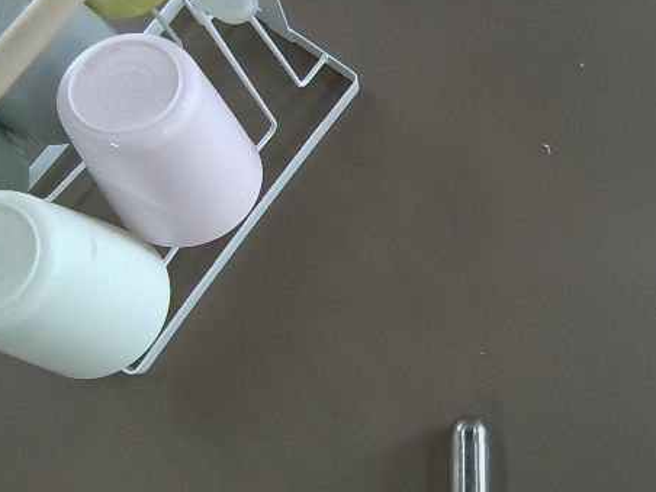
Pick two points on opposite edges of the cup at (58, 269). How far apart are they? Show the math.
Physical size ≈ 6.5 cm
Edge pixels: (25, 361), (79, 214)
Size in the image = √((79 − 25)² + (361 − 214)²) = 157 px
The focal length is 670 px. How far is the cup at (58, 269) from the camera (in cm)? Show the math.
Distance = focal length × physical size ÷ size in the image = 670 × 6.5 ÷ 157 = 27.7 cm
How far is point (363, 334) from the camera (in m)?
0.416
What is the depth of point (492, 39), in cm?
45.5
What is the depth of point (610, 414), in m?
0.410
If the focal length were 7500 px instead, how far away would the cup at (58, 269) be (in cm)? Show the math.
Distance = focal length × physical size ÷ size in the image = 7500 × 6.5 ÷ 157 = 310.5 cm
